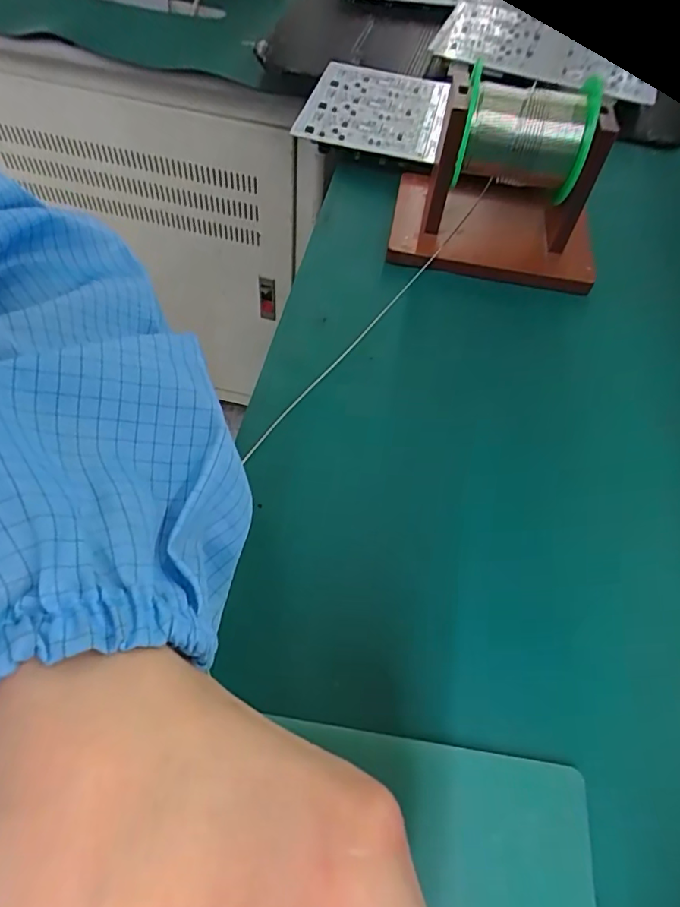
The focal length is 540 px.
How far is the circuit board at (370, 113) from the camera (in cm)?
43.6
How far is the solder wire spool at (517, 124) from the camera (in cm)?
32.8
